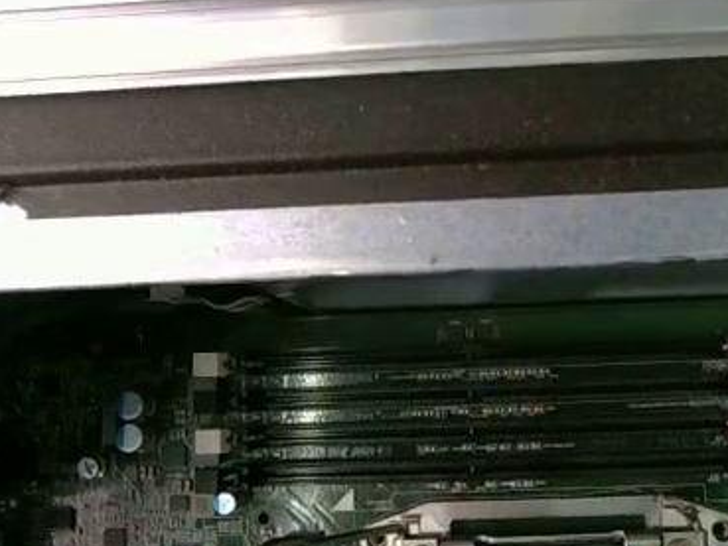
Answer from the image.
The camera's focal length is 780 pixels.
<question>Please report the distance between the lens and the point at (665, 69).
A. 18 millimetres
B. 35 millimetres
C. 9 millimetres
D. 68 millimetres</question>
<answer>D. 68 millimetres</answer>
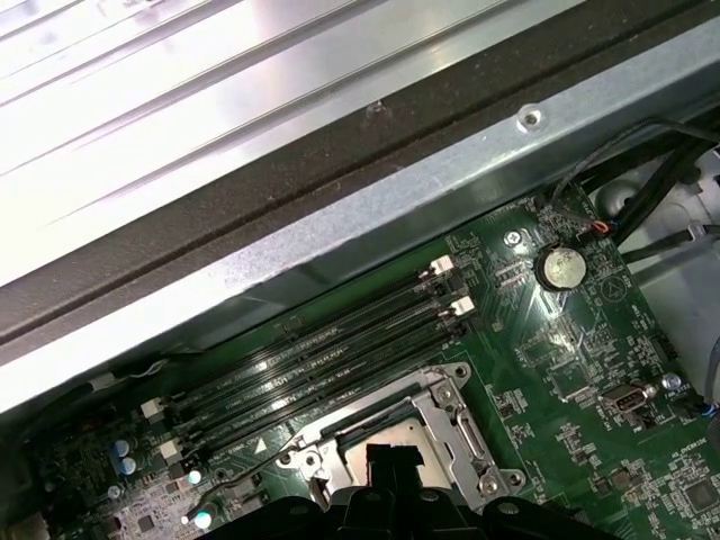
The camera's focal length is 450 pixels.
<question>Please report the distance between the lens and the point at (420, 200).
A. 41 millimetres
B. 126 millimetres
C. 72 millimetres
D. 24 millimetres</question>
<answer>C. 72 millimetres</answer>
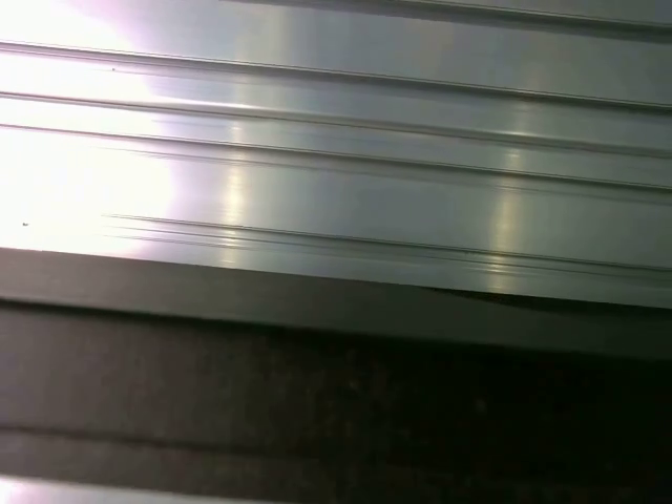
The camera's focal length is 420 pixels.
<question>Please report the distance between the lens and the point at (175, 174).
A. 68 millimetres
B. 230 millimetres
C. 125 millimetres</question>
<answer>B. 230 millimetres</answer>
